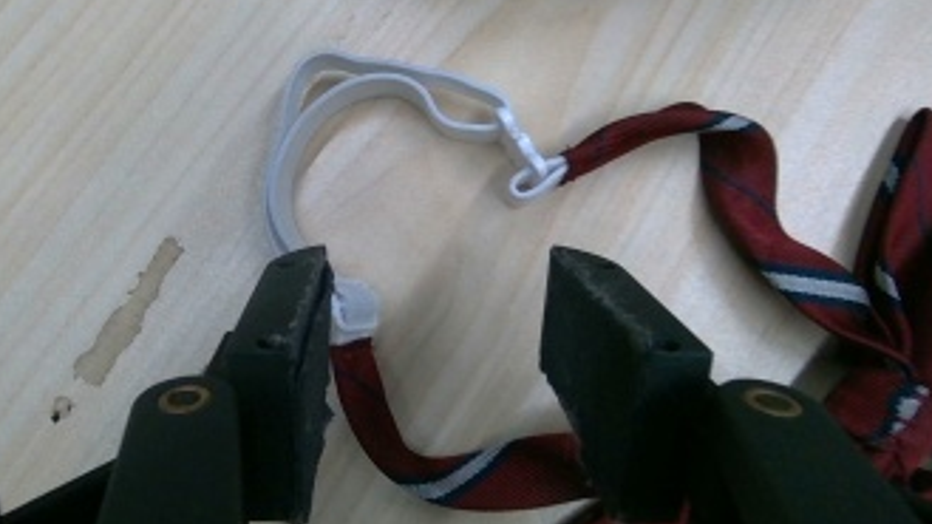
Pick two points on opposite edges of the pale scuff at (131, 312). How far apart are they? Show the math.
Actual size ≈ 3.9 cm
Opposite edges: (82, 381), (180, 246)
Size in the image = sqrt((180 - 82)^2 + (381 - 246)^2) = 167 px
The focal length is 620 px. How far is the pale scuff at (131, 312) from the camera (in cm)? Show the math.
Distance = focal length * actual size / size in the image = 620 * 3.9 / 167 = 14.5 cm
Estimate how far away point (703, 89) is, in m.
0.14
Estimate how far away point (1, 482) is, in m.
0.14
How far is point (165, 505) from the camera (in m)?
0.06
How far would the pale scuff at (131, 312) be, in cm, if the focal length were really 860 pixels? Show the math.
Distance = focal length * actual size / size in the image = 860 * 3.9 / 167 = 20.1 cm
